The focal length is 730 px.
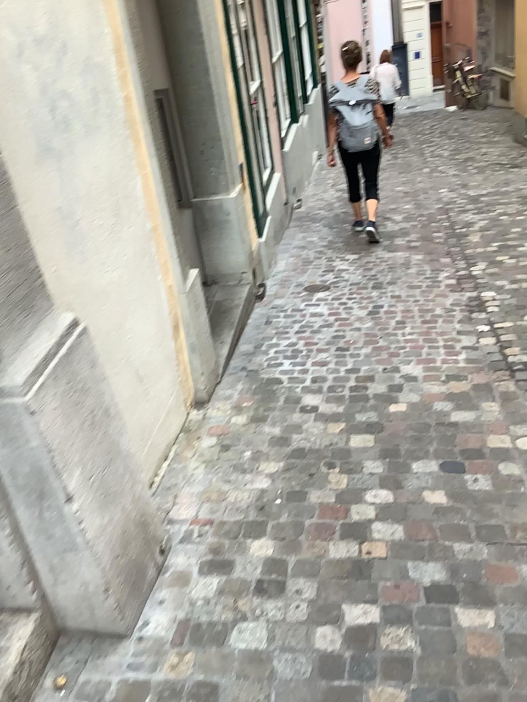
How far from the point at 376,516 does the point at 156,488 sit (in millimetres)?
812

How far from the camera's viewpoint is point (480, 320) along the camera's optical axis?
4.05 m

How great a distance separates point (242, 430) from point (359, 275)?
219 cm

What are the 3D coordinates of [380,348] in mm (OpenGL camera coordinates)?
(608, 17, -3801)

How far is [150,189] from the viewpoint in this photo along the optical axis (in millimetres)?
2788

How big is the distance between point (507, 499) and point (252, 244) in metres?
2.74

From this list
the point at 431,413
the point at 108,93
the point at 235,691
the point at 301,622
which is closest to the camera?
the point at 235,691

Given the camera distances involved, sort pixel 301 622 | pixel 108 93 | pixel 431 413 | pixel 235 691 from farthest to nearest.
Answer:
pixel 431 413 → pixel 108 93 → pixel 301 622 → pixel 235 691

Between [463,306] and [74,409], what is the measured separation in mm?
2972

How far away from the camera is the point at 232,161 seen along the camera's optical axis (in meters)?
4.43

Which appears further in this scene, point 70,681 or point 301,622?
point 301,622

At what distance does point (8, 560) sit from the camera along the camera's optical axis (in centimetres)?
197

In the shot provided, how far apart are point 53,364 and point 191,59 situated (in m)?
2.95

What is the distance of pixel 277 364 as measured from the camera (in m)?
3.71

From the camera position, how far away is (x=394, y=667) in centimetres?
183

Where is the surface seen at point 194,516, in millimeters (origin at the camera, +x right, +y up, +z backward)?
(-237, -569, -2527)

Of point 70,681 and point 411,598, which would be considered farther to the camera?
point 411,598

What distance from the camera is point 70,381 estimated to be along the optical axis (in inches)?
72.6

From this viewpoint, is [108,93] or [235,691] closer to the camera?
[235,691]

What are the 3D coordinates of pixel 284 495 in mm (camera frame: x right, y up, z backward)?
(73, -514, -2601)

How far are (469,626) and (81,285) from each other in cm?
145

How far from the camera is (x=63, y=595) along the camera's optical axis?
79.8 inches

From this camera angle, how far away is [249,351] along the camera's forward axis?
12.8ft
